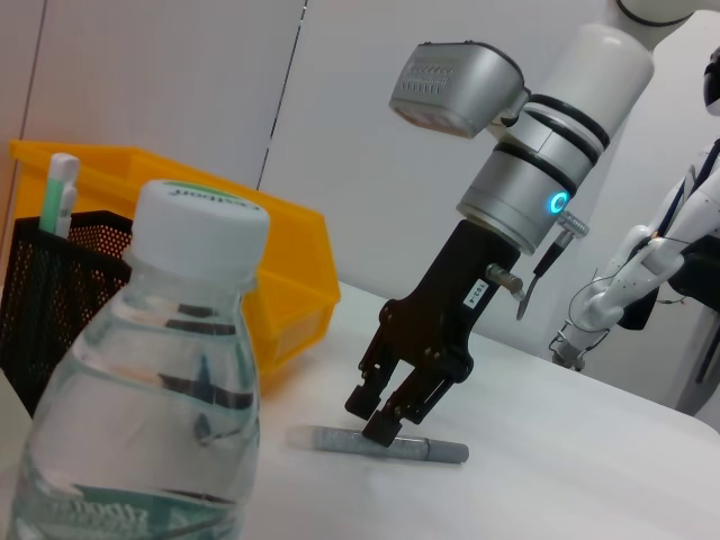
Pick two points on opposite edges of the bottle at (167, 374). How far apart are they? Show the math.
Physical span ≈ 4.6 cm
Opposite edges: (67, 355), (257, 392)
Span in pixels = √((257 - 67)² + (392 - 355)²) = 194 px
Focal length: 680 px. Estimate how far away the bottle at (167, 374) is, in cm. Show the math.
Distance = focal length · physical span / span in pixels = 680 · 4.6 / 194 = 16.1 cm
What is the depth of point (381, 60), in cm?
80.6
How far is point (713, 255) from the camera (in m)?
1.852
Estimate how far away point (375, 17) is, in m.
0.802
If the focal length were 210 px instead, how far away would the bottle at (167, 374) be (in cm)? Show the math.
Distance = focal length · physical span / span in pixels = 210 · 4.6 / 194 = 5.0 cm
